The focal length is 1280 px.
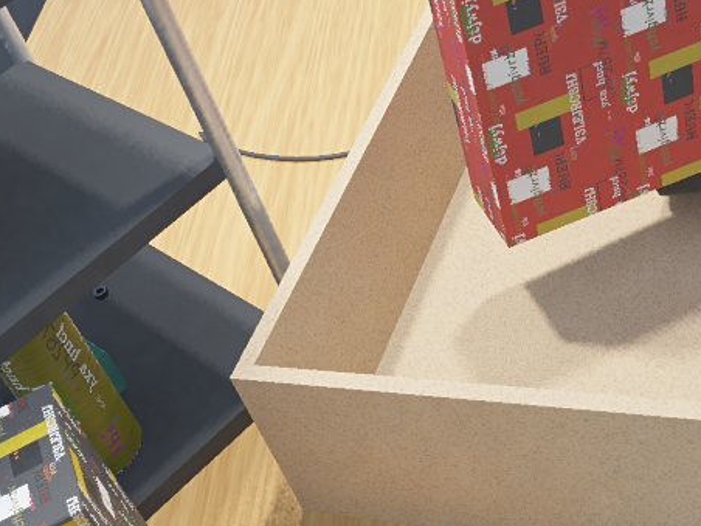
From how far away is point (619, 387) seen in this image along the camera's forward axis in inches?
29.74

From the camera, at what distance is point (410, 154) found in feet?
2.828

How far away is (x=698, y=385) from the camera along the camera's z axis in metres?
0.739

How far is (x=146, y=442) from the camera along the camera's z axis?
2.709ft

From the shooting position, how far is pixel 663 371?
75.4 cm

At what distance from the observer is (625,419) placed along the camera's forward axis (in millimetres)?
594

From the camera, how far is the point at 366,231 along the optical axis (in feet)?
2.650

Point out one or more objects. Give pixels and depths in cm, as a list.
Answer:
- box [678, 33]: 70.5 cm

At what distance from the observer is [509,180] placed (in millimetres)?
730

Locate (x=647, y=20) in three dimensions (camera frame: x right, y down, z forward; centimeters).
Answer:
(16.0, -13.0, 69.4)
